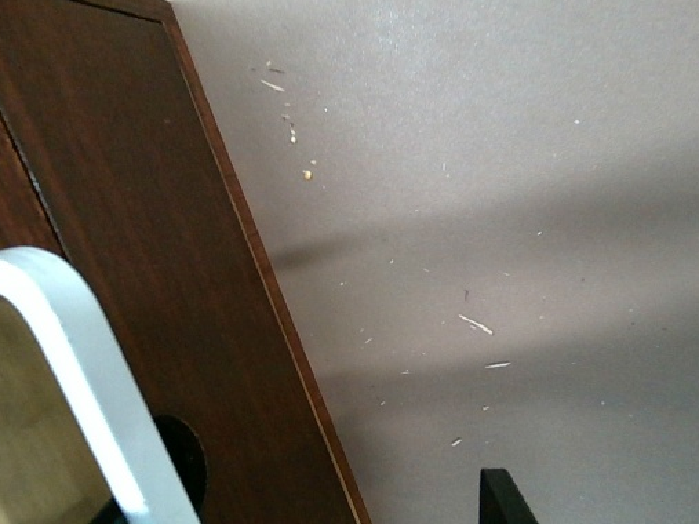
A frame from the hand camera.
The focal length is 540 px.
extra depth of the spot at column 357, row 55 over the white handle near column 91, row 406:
4.4 inches
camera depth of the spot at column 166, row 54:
9.4 inches
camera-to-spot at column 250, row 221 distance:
10.4 inches
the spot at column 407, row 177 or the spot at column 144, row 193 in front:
the spot at column 144, row 193
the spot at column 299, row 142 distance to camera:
9.8 inches
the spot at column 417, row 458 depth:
10.8 inches
